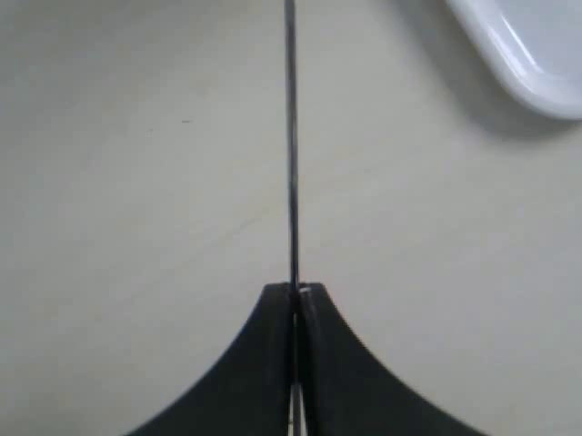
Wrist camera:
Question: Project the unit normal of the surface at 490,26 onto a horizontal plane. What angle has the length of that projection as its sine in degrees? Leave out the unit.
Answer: 24

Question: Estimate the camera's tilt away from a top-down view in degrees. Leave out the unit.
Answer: 8

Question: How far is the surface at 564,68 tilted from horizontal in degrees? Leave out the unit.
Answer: 3

